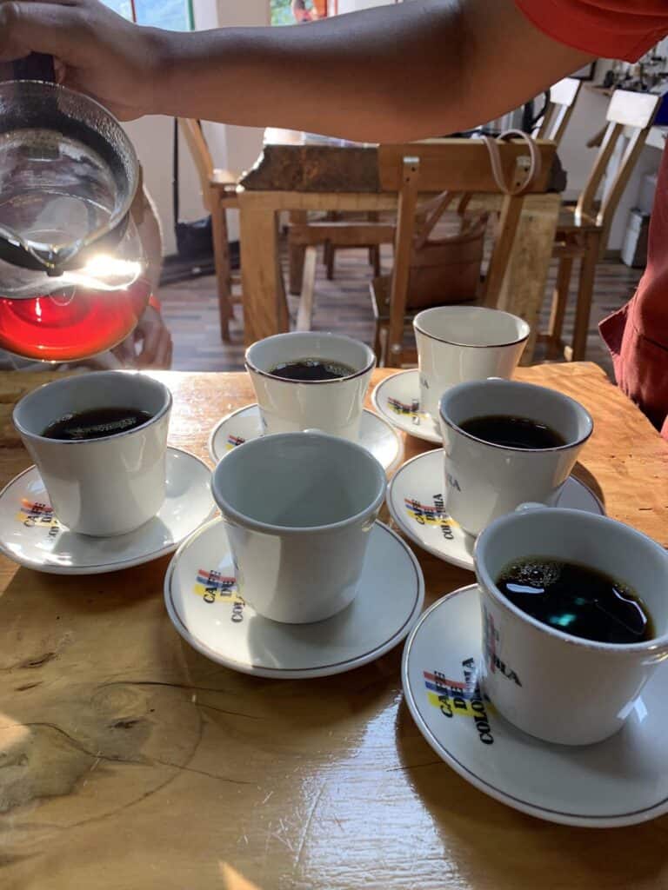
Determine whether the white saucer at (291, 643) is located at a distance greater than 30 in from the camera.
Nope
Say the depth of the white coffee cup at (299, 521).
19.1 in
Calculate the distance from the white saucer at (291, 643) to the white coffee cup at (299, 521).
2.5 in
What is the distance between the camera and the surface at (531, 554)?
17.6 in
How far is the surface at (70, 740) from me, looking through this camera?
17.0 in
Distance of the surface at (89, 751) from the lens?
16.9 in
